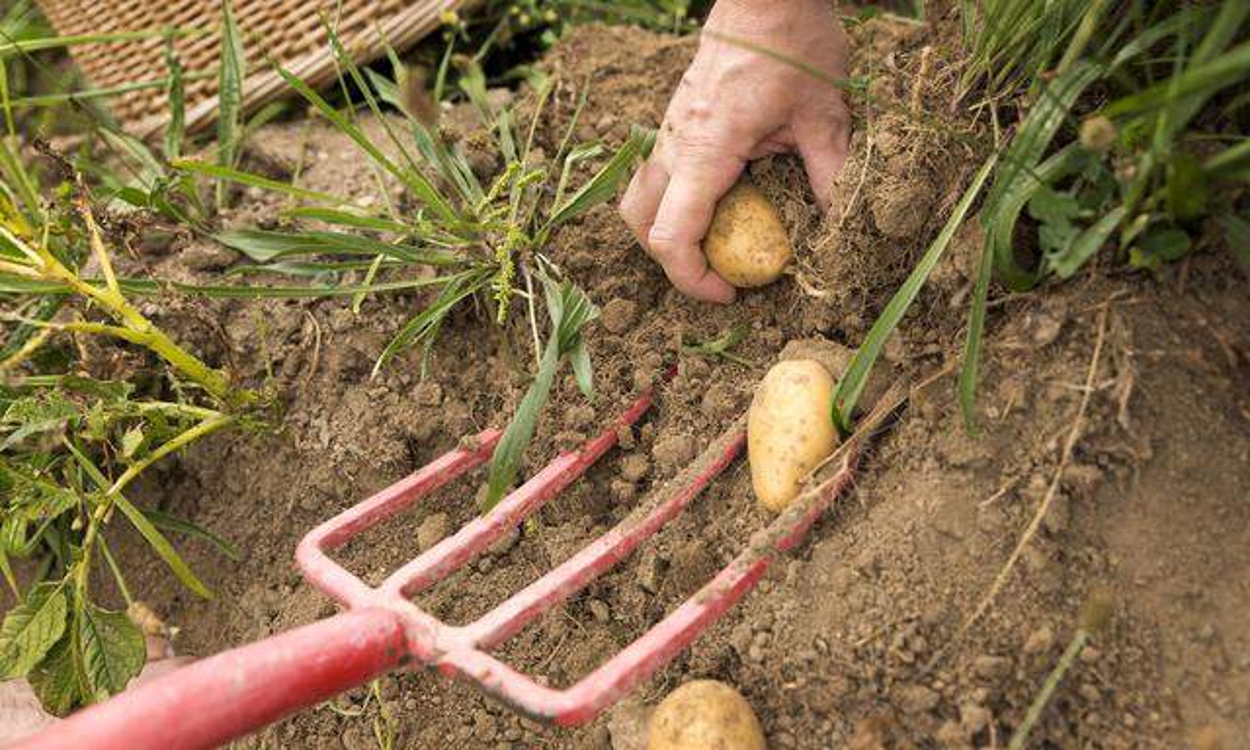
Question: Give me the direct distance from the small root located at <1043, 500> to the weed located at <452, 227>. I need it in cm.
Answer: Around 40.1 centimeters

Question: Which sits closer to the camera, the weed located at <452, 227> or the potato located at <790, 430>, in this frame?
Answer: The potato

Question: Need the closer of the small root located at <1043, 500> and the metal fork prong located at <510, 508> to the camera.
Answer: The small root

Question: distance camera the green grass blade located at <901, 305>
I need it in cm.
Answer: Around 78.3 centimeters

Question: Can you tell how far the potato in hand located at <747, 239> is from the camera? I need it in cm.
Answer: Around 88.6 centimeters

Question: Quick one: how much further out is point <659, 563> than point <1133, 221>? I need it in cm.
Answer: Around 13.4 centimeters

